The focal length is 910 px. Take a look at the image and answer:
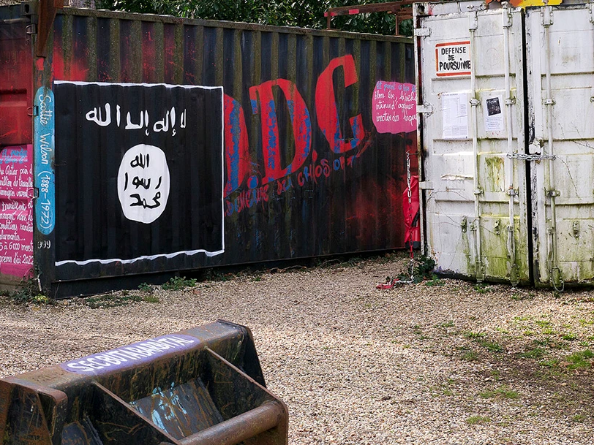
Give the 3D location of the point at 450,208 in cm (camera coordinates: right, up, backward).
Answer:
(158, 14, -937)

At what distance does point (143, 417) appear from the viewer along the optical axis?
358 cm

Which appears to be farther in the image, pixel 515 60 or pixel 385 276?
pixel 385 276

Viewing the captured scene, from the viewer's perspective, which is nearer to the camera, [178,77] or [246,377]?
[246,377]

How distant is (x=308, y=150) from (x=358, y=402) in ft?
18.8

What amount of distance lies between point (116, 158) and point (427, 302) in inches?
134

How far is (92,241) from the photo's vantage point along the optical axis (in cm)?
901

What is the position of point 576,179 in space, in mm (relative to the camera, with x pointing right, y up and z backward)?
(2631, 407, -8584)

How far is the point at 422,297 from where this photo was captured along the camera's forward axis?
8885mm

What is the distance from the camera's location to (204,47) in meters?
9.81

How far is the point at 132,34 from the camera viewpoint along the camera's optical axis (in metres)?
9.18

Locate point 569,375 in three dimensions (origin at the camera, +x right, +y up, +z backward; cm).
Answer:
(187, -105, -624)

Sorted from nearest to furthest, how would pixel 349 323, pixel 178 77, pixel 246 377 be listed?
pixel 246 377
pixel 349 323
pixel 178 77

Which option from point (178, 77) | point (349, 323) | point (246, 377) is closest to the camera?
point (246, 377)

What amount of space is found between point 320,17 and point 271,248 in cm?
594

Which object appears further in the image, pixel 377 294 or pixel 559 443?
pixel 377 294

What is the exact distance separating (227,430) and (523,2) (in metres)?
6.63

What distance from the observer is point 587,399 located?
224 inches

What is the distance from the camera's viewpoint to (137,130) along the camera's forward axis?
9.27 metres

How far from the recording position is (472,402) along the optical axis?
5.62 meters

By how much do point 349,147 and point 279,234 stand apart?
1539mm

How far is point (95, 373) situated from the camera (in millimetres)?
3690

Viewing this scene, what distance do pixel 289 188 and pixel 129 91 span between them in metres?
2.44
